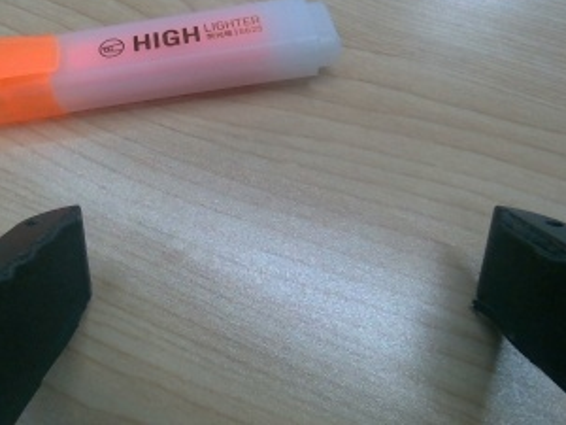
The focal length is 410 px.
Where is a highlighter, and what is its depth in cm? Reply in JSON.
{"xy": [121, 61], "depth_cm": 11.3}
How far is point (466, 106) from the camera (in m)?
0.122
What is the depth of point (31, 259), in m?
0.066
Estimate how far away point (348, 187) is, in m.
0.111
